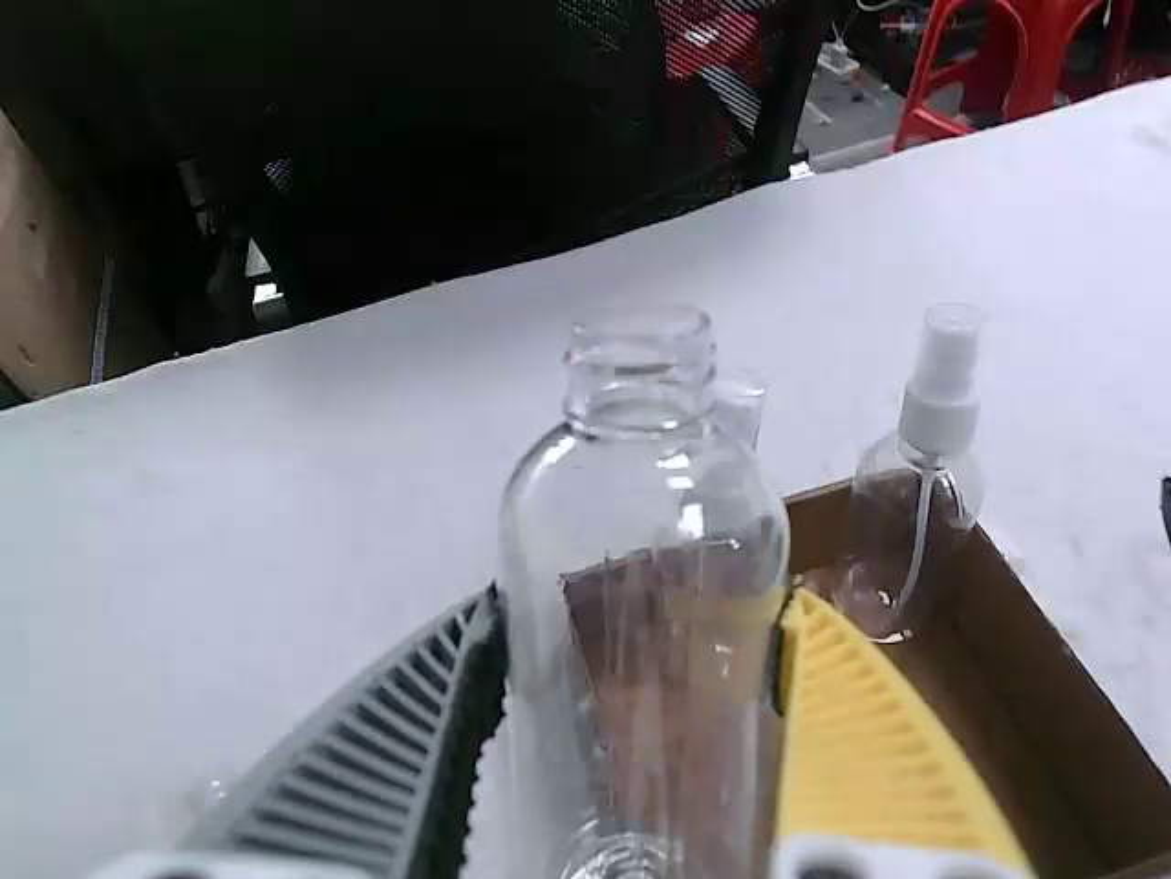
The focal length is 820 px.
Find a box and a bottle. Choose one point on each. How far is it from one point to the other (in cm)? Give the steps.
Box: at (1084, 797), depth ≈ 28.3 cm
Bottle: at (917, 493), depth ≈ 28.2 cm
Gap in the image plane ≈ 11.9 cm
Depth gap = 28.3 - 28.2 = 0.1 cm
Distance = √(gap in the image plane² + depth gap²) = √(11.9² + 0.1²) = 11.9 cm
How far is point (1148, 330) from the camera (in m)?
0.414
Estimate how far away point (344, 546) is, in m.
0.393
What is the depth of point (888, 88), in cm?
179.3
